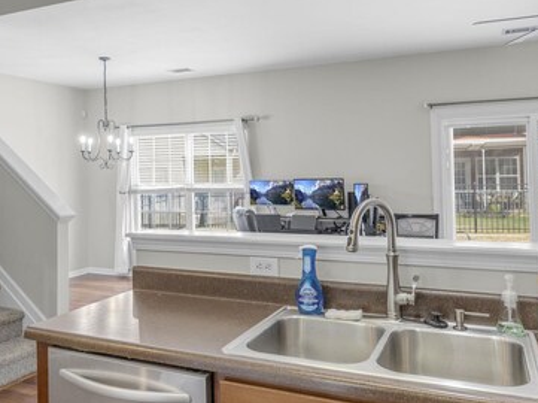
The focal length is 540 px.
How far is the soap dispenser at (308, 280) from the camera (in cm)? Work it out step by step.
Endpoints: (310, 245), (310, 315)
True size ≈ 23.0 cm
Size in the image = 315 − 245 = 70 px
Depth = focal length × true size ÷ size in the image = 540 × 23.0 ÷ 70 = 177.4 cm
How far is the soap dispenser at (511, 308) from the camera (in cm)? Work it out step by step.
Endpoints: (506, 274), (518, 334)
True size ≈ 17.2 cm
Size in the image = √((518 − 506)² + (334 − 274)²) = 61 px
Depth = focal length × true size ÷ size in the image = 540 × 17.2 ÷ 61 = 152.3 cm
